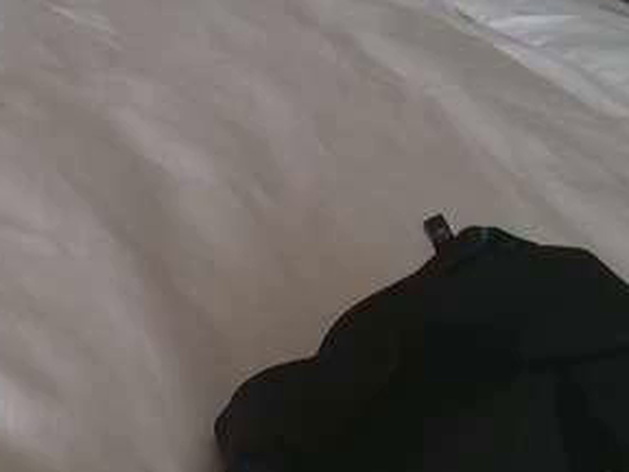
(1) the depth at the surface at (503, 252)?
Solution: 28.8 cm.
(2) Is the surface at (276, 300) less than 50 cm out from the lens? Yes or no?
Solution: Yes.
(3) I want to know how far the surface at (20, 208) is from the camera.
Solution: 29.4 cm.
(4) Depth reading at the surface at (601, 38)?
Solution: 112.7 cm.
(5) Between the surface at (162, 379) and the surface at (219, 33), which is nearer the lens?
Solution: The surface at (162, 379).
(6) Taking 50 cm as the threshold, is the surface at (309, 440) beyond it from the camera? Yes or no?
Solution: No.
